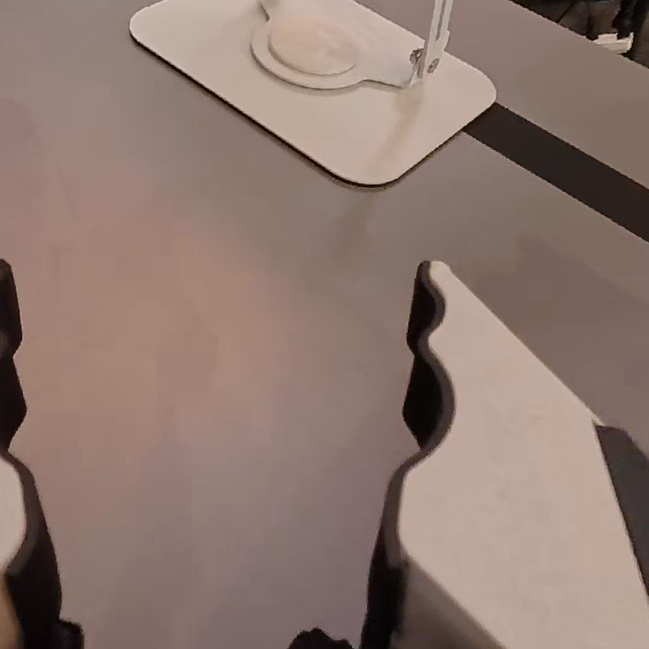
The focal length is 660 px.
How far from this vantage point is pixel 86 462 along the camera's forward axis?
261mm

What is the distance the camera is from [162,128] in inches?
15.52

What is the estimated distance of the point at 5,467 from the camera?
7.5cm

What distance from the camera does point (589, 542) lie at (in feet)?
0.258
